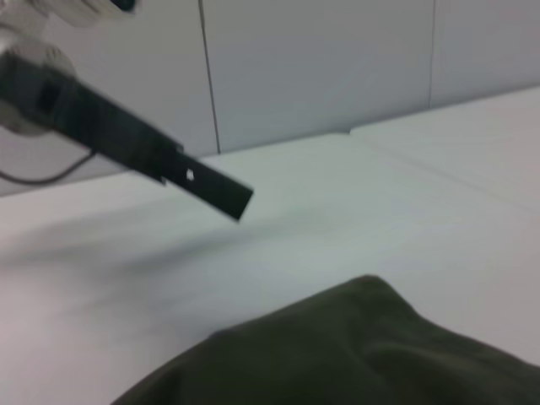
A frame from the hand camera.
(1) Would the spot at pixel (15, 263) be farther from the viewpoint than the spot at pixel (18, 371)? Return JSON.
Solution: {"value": true}
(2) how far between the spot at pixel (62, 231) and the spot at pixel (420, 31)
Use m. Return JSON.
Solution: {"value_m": 0.627}
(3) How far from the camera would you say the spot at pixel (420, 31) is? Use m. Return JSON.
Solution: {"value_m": 0.839}
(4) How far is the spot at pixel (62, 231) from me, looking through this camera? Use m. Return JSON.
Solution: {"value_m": 0.558}
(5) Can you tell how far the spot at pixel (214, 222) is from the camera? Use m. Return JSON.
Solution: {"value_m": 0.547}
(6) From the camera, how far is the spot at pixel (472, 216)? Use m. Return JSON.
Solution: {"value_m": 0.502}
